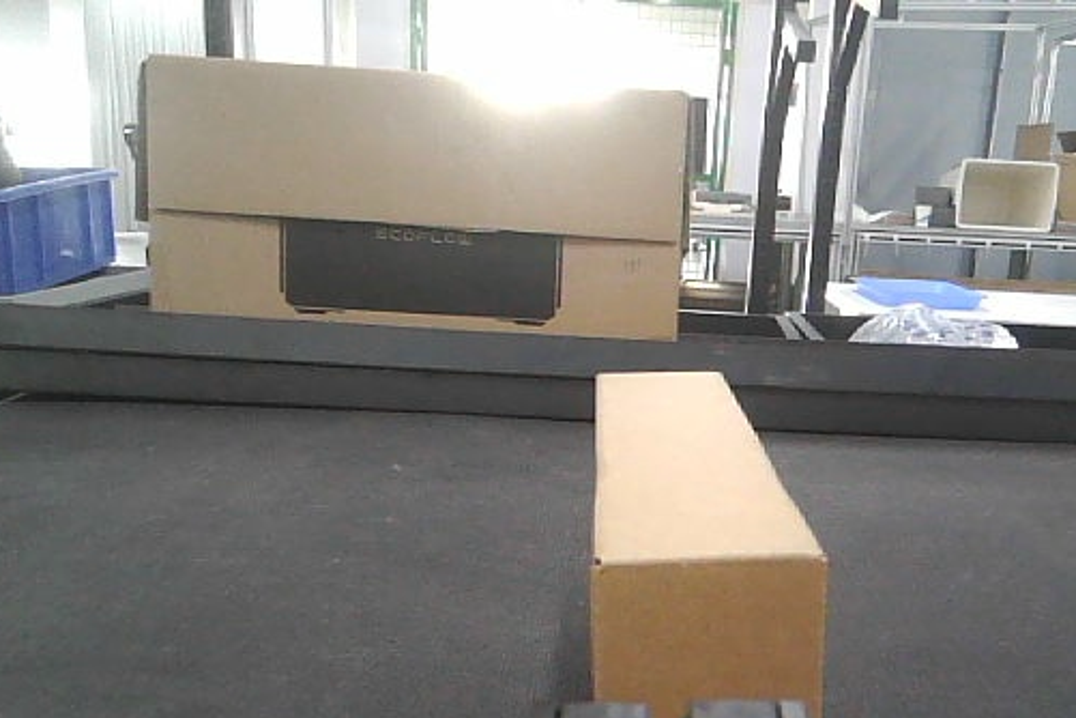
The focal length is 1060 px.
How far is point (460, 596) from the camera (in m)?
0.583
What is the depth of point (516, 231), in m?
1.065
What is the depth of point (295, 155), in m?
1.045
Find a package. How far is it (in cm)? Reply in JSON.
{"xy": [705, 549], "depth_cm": 30.2}
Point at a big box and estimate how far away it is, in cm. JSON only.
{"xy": [417, 205], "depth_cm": 105.9}
